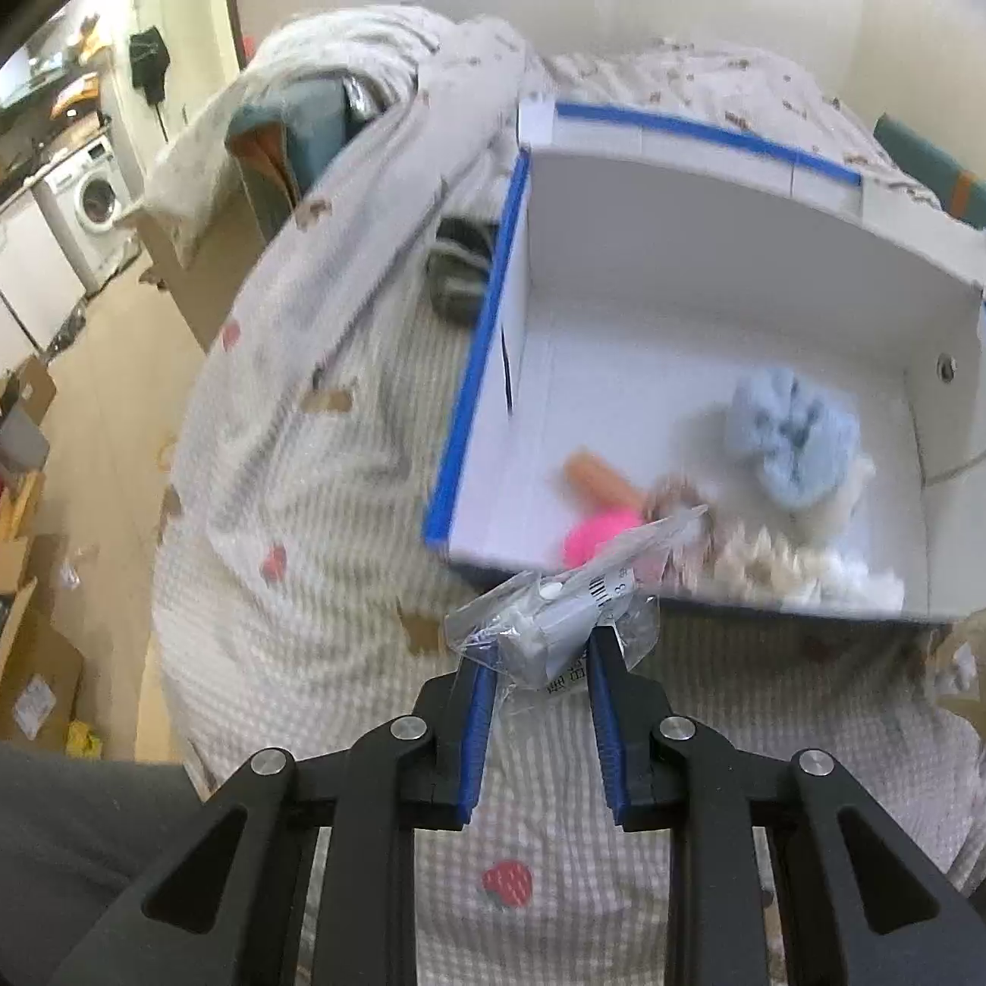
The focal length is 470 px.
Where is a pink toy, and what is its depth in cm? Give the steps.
Location: (585, 538)
Edge pixels: (563, 556), (629, 510)
Size in the image = √((629 - 563)² + (556 - 510)²) = 80 px
Actual size ≈ 4.3 cm
Depth = focal length × actual size / size in the image = 470 × 4.3 / 80 = 25.3 cm
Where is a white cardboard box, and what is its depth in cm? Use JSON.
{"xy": [666, 255], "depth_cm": 26.6}
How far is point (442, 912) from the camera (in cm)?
15.3
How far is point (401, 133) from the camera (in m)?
0.38
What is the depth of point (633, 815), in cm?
6.6
